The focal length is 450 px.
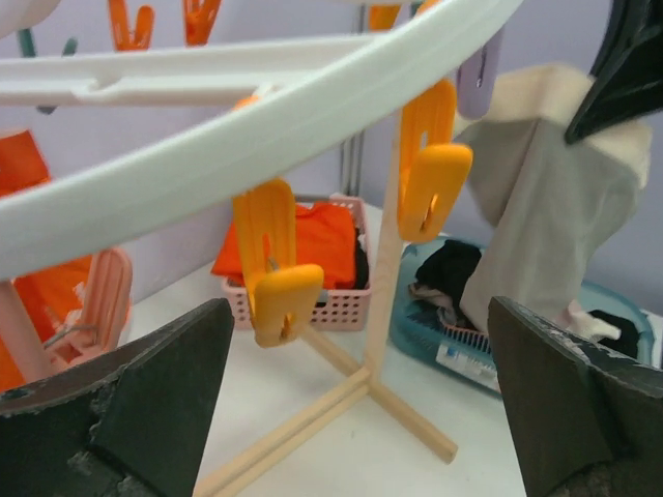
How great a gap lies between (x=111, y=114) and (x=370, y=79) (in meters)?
0.561

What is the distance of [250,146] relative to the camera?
0.103 m

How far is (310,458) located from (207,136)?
47.5cm

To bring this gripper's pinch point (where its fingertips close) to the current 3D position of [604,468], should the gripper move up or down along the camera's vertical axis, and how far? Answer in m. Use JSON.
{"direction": "down", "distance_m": 0.020}

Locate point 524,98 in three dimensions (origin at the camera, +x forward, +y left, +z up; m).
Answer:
(0.353, -0.158, 0.122)

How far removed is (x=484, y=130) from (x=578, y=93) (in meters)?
0.078

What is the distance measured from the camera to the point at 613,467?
0.071m

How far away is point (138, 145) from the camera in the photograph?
0.617 m

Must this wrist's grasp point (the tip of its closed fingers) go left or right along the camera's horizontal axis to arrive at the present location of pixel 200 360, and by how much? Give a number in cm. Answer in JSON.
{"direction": "left", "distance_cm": 4.4}

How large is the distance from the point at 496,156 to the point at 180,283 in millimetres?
548

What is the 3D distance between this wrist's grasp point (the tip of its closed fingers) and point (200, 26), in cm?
30.0

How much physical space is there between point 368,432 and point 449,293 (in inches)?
8.73

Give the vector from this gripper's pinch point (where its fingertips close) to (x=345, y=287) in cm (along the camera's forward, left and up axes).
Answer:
(49.7, -1.2, -3.7)

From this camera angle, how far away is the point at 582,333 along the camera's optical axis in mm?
549

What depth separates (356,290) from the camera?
2.017 feet

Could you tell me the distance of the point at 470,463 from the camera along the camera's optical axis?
497 mm

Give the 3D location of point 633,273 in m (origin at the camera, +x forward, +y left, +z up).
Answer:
(0.769, -0.549, -0.046)

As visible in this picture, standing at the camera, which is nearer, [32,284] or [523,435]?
[523,435]

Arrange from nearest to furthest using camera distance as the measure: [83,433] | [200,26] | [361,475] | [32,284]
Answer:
1. [83,433]
2. [32,284]
3. [200,26]
4. [361,475]

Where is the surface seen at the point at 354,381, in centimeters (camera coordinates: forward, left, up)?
(55.3, -3.0, -16.5)

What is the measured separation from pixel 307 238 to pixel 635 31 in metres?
0.506

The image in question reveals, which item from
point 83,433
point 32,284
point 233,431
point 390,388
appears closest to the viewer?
point 83,433

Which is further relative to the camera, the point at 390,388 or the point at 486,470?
the point at 390,388

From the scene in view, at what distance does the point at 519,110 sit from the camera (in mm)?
357

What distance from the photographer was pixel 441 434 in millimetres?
507

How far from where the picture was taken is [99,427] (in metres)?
0.077

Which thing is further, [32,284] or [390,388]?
[390,388]
